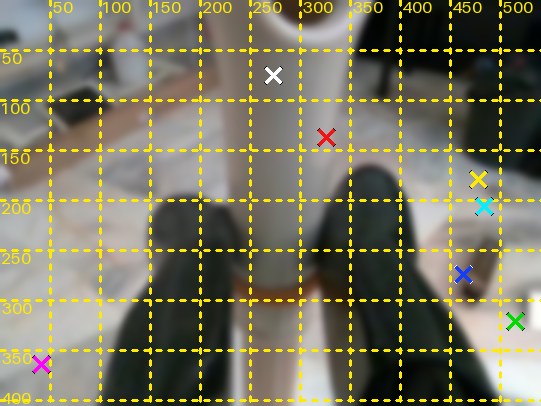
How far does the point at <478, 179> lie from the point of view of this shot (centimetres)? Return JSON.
{"estimate_cm": 135.1}
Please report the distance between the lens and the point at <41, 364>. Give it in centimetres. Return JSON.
{"estimate_cm": 89.9}
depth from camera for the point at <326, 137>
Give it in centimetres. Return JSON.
{"estimate_cm": 8.0}
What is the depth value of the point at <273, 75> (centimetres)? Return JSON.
{"estimate_cm": 6.7}
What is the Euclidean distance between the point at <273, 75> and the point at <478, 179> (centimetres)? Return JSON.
{"estimate_cm": 142.4}
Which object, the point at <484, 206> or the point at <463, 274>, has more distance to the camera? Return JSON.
{"estimate": "point at <484, 206>"}
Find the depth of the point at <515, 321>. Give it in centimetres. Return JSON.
{"estimate_cm": 97.0}
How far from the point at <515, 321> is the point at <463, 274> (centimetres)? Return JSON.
{"estimate_cm": 14.6}
